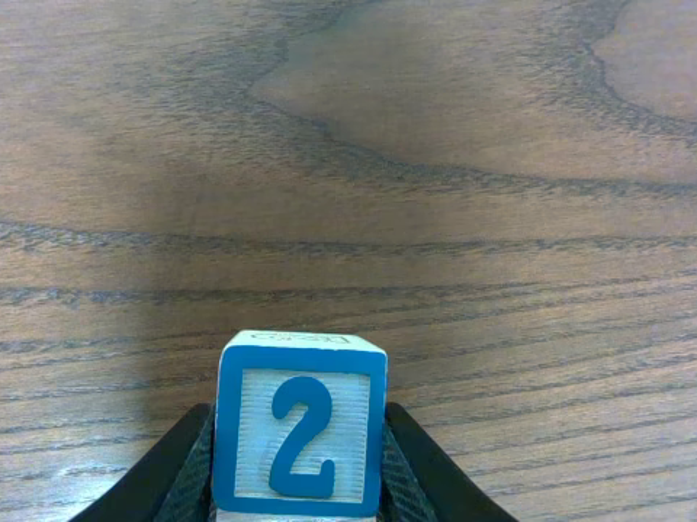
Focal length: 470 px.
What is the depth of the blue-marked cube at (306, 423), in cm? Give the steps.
True size ≈ 2.9 cm
Edge pixels: (217, 419), (381, 428)
Size in the image = √((381 − 217)² + (428 − 419)²) = 164 px
Distance from the camera = focal length × true size / size in the image = 470 × 2.9 / 164 = 8.3 cm
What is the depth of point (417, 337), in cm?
11.7
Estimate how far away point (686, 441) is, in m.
0.120
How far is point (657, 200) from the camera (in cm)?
12.4
